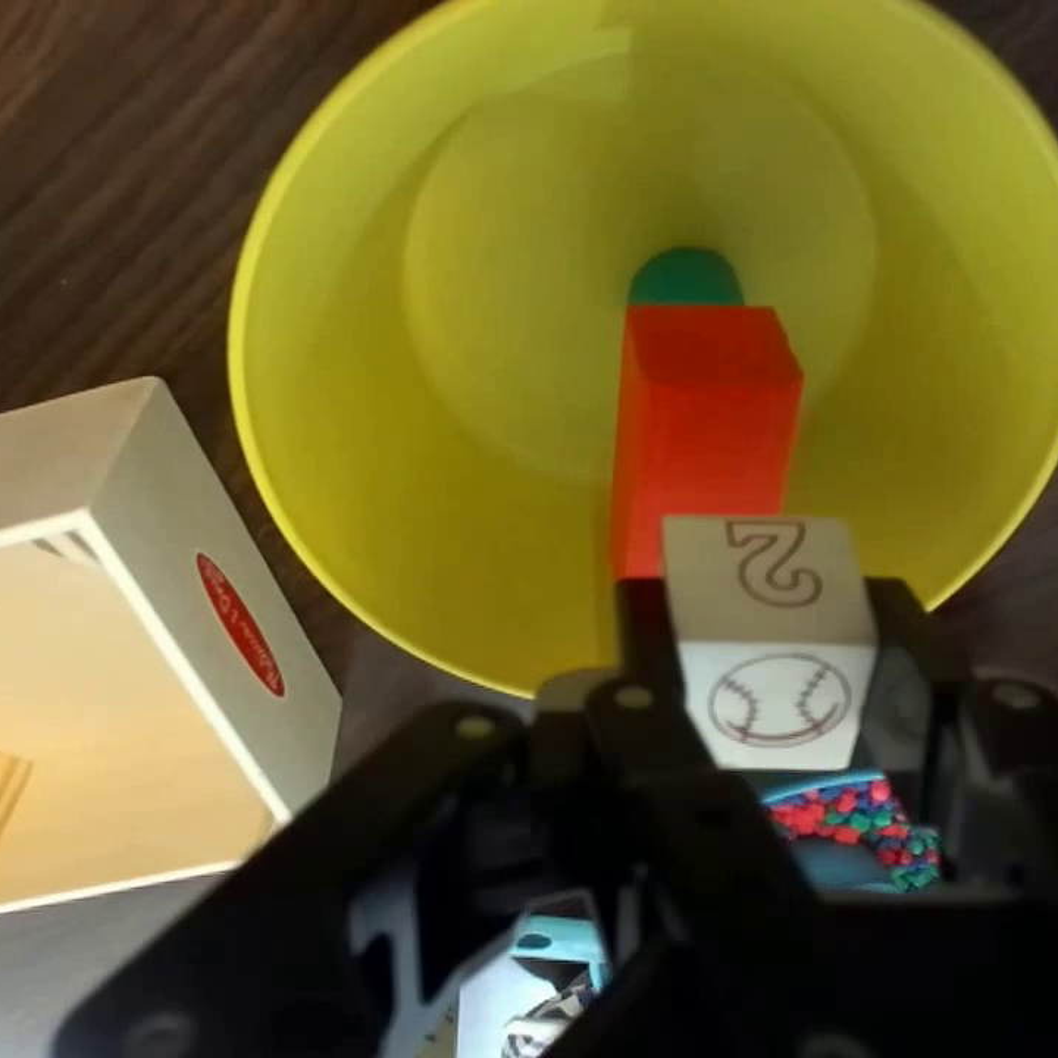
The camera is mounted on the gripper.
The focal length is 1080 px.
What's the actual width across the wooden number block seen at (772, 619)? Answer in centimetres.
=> Just about 2.8 cm.
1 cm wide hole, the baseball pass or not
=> no
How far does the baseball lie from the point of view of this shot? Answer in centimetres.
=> Roughly 15.4 cm.
